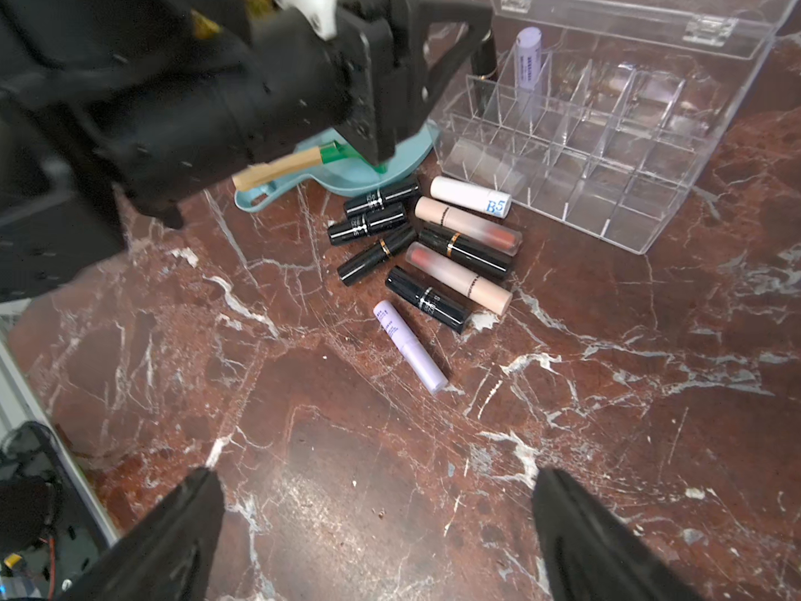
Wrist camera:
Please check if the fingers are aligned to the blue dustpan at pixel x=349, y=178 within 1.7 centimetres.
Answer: nope
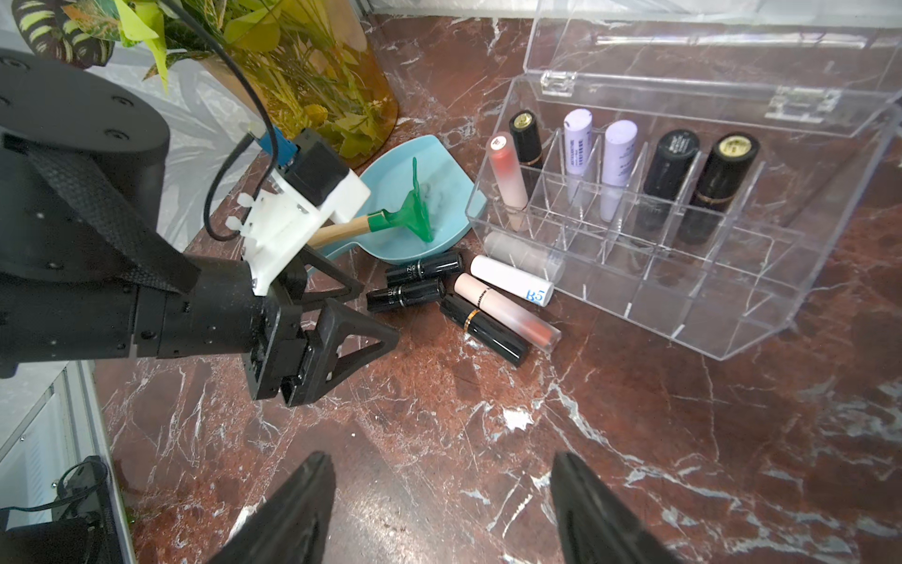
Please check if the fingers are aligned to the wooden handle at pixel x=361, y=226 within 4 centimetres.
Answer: nope
